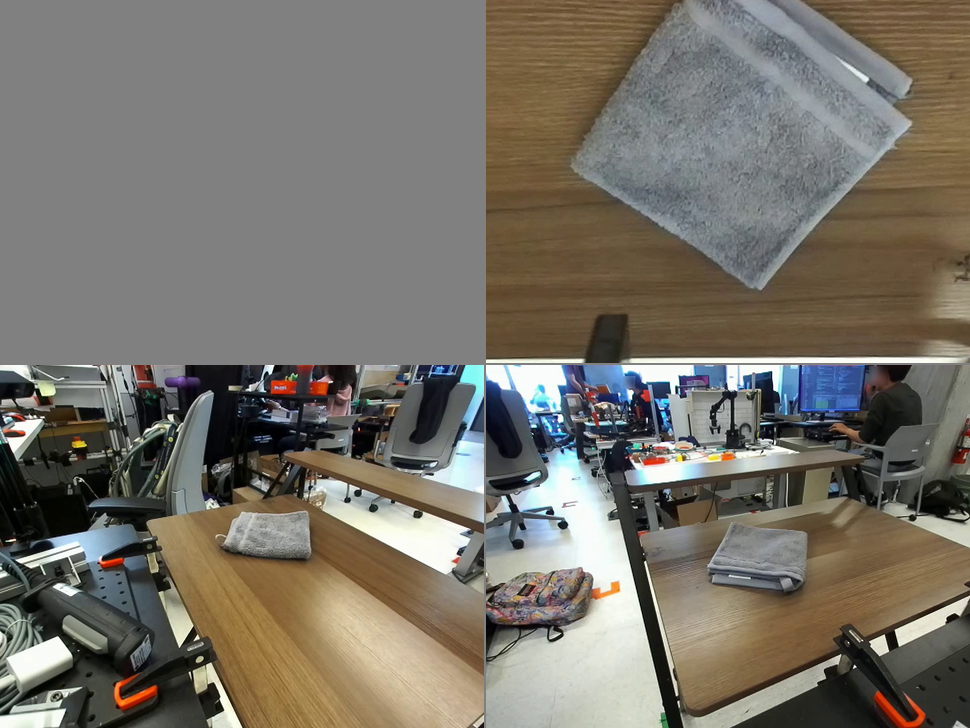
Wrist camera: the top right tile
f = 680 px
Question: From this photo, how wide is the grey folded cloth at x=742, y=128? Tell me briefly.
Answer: Width-wise, the grey folded cloth at x=742, y=128 comes in at 0.173 m.

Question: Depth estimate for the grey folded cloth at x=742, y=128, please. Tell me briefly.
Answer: The estimated depth of the grey folded cloth at x=742, y=128 from the camera is 0.472 m.

